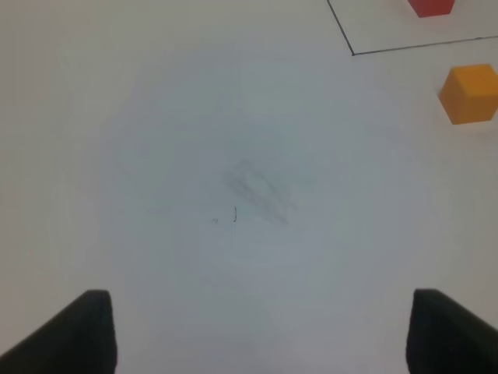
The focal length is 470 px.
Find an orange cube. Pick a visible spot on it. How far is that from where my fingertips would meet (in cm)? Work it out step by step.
Where the fingertips would meet: pixel (266, 305), depth: about 12.4 cm
Orange cube: pixel (469, 93), depth: about 44.3 cm
Ahead = object depth - fingertip depth = 44.3 - 12.4 = 31.9 cm
Right of the fingertips: about 19.8 cm
Down from the fingertips: about -12.0 cm
Distance = sqrt(ahead^2 + right^2 + down^2) = sqrt(31.9^2 + 19.8^2 + (-12.0)^2) = 39.4 cm
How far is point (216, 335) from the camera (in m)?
0.351
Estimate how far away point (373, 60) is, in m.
0.521
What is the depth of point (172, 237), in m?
0.396
